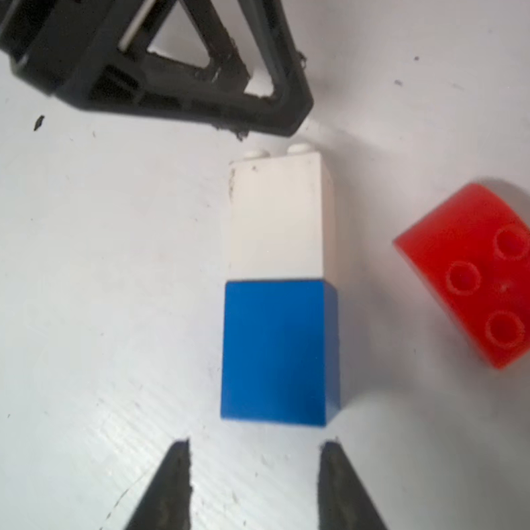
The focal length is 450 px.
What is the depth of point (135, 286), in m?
0.19
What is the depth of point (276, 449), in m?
0.15
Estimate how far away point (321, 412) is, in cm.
12.6
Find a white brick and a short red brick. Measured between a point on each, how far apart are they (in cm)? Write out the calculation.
White brick: at (276, 217), depth ≈ 14.7 cm
Short red brick: at (496, 276), depth ≈ 13.1 cm
Offset across the image ≈ 6.5 cm
Depth offset = 14.7 - 13.1 = 1.6 cm
Total distance = √(offset across the image² + depth offset²) = √(6.5² + 1.6²) = 6.7 cm
